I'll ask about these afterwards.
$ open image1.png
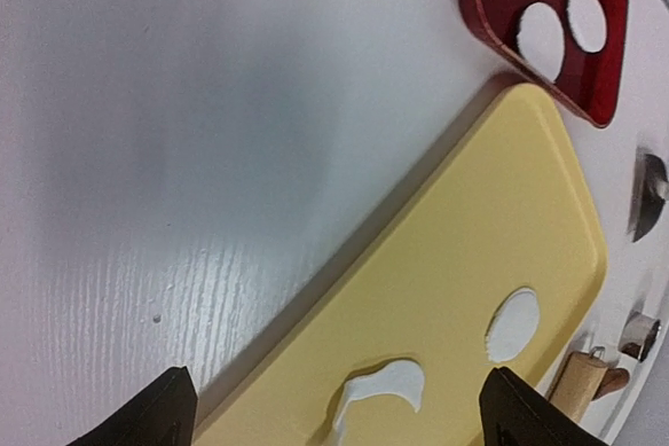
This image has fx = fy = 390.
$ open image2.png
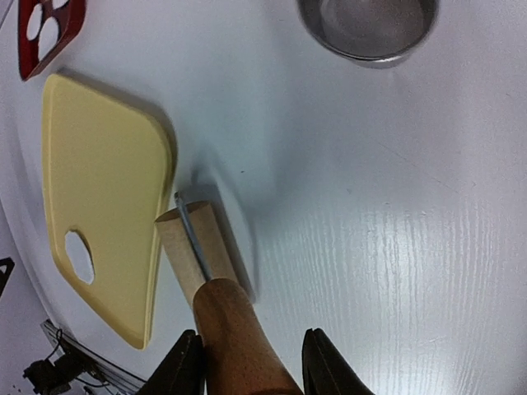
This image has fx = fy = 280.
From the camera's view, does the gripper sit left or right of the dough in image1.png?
left
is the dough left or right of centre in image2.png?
left
